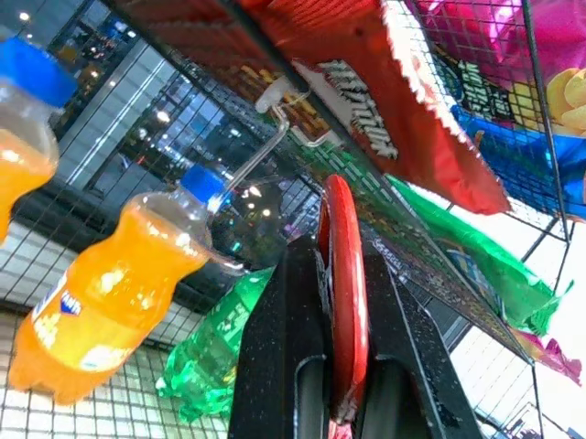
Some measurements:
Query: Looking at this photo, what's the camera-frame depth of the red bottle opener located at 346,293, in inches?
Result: 2.4 inches, roughly.
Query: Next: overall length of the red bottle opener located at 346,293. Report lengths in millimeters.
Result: close to 44 millimeters
